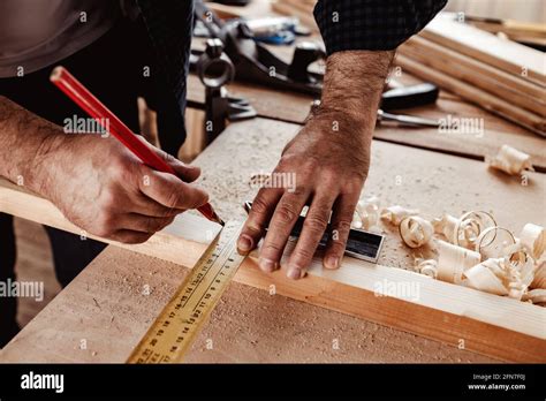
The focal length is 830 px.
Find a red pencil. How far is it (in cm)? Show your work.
Location: (116, 127)
Opposite edges: (54, 69), (222, 224)
Apparent size = √((222 − 54)² + (224 − 69)²) = 229 px
Actual size ≈ 16.4 cm
Depth = focal length × actual size ÷ apparent size = 830 × 16.4 ÷ 229 = 59.4 cm
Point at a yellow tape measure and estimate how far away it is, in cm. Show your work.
Location: (191, 302)
Opposite edges: (150, 362), (240, 225)
Apparent size = √((240 − 150)² + (362 − 225)²) = 164 px
Actual size ≈ 12.6 cm
Depth = focal length × actual size ÷ apparent size = 830 × 12.6 ÷ 164 = 63.8 cm
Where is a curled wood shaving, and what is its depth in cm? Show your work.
Location: (501, 277)
Opposite edges: (464, 275), (532, 277)
Apparent size = √((532 − 464)² + (277 − 275)²) = 68 px
Actual size ≈ 5.8 cm
Depth = focal length × actual size ÷ apparent size = 830 × 5.8 ÷ 68 = 70.8 cm
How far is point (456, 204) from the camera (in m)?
0.865
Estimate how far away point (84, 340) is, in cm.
65.5
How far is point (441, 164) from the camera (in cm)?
95.5
